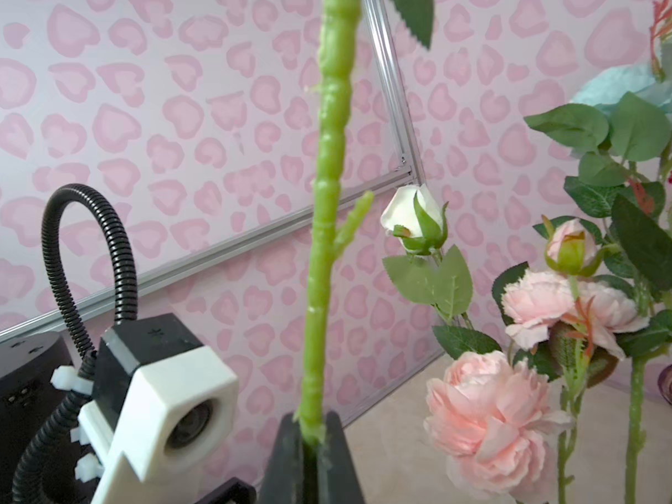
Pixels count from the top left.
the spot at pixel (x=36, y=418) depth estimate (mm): 165
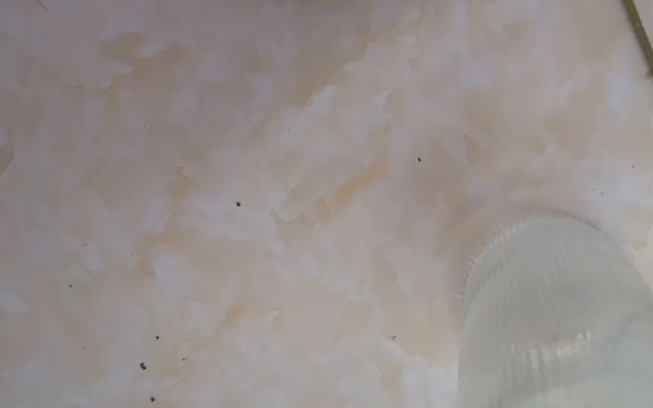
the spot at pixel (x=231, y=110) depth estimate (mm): 299
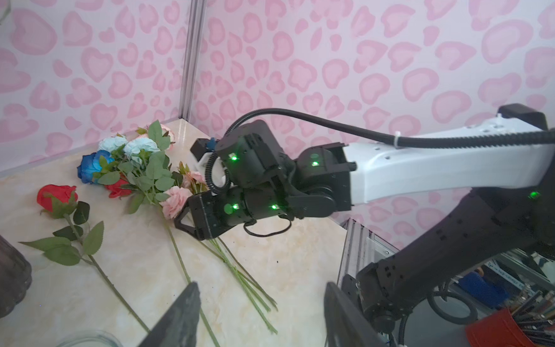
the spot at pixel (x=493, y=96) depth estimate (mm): 510
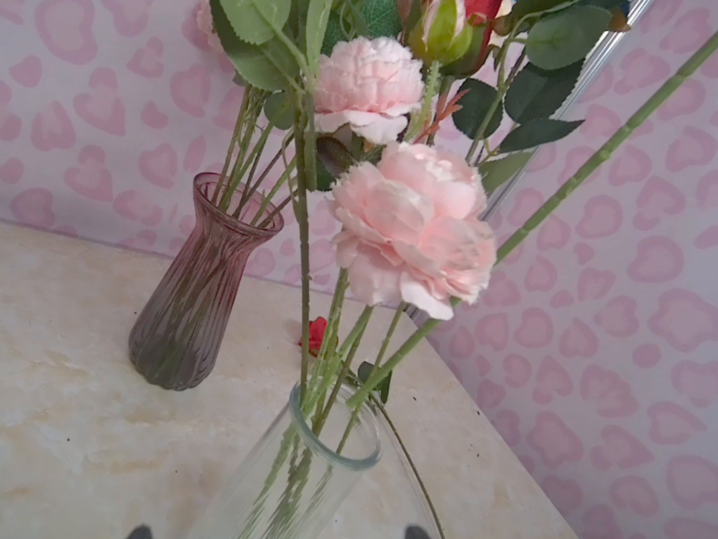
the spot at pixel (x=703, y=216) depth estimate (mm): 773
